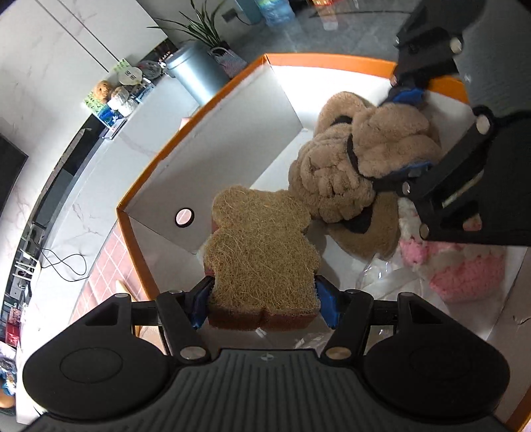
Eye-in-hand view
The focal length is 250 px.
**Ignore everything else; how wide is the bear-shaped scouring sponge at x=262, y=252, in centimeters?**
~6.4 cm.

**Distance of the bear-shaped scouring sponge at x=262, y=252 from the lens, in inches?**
~5.3 in.

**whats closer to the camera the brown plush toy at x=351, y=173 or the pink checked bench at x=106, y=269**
The brown plush toy.

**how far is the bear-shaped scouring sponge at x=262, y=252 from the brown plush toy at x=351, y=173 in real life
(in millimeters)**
~76 mm.

